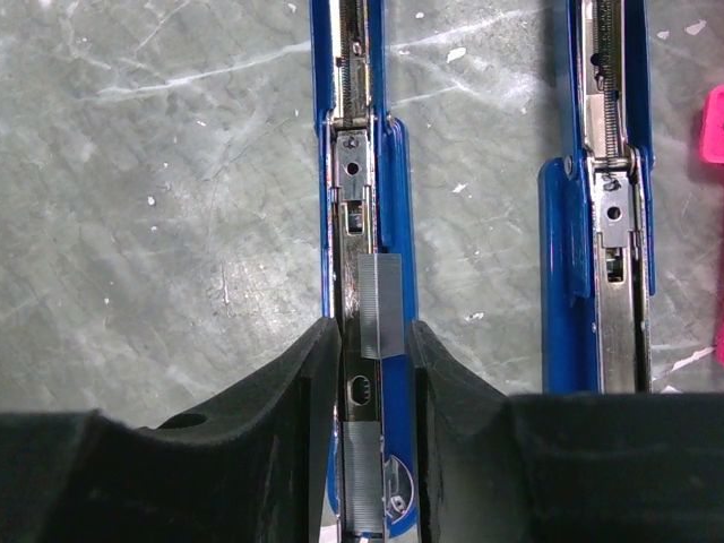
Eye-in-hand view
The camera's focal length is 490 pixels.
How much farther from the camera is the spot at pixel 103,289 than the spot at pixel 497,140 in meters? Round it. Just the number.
0.03

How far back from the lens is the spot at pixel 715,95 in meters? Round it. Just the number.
0.15

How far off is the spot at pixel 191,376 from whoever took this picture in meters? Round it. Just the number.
0.20

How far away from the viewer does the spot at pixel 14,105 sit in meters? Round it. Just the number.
0.21

